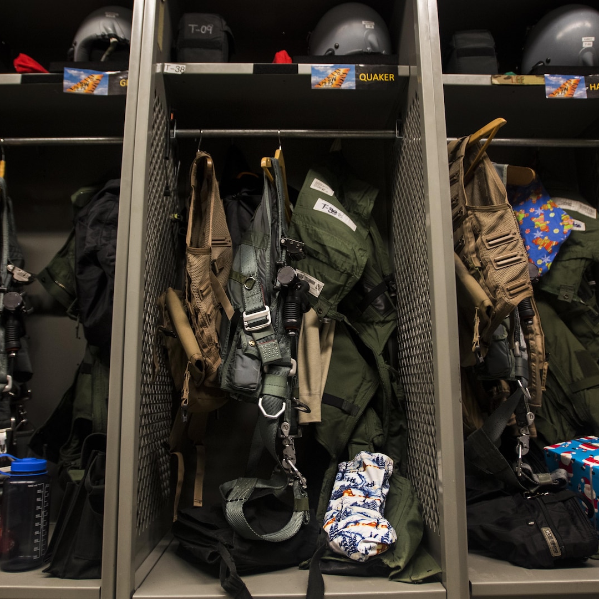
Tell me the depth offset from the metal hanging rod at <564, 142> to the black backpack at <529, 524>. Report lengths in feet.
-1.0ft

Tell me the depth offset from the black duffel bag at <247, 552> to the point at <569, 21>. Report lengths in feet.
1.1ft

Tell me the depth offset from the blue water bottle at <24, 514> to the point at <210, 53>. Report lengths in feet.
0.8ft

